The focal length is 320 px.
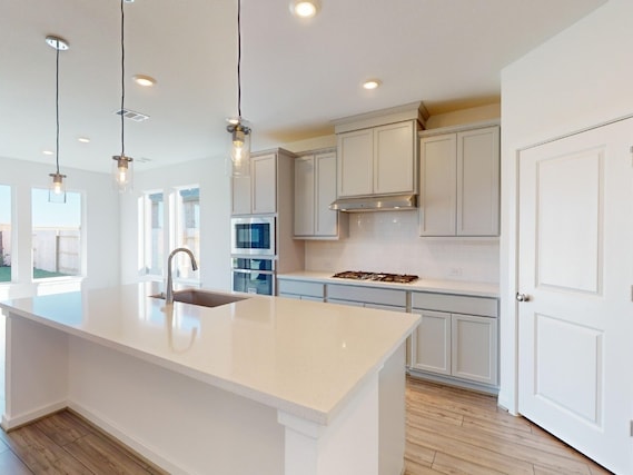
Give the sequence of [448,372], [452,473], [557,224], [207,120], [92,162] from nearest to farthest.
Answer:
1. [452,473]
2. [557,224]
3. [448,372]
4. [207,120]
5. [92,162]

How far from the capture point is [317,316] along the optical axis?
1831mm

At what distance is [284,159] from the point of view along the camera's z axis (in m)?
4.03

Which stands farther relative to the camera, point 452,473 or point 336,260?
point 336,260

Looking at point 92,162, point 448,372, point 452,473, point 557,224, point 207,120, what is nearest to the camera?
point 452,473

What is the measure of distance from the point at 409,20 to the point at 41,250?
708 centimetres

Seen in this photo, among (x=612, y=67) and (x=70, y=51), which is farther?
(x=70, y=51)

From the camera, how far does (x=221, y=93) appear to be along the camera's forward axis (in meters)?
3.01

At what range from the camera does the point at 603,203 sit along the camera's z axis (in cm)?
194

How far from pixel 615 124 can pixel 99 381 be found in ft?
12.1

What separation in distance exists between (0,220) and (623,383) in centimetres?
800

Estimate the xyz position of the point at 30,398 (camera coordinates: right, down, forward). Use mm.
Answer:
(-2116, 1193, 2334)

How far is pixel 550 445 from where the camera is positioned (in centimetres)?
216

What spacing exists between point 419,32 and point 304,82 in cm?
104

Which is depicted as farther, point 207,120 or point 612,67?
point 207,120

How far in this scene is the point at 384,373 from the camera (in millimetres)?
1476

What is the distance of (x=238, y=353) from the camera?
1226mm

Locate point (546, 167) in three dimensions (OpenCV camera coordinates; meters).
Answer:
(1.64, -0.50, 2.30)

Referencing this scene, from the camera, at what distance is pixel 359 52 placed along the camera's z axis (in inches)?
92.3

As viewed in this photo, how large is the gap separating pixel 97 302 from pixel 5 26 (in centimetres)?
184

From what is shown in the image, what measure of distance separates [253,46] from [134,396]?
8.10 feet

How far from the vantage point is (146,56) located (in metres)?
2.36

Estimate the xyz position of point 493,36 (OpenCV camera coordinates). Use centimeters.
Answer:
(119, -136, 217)
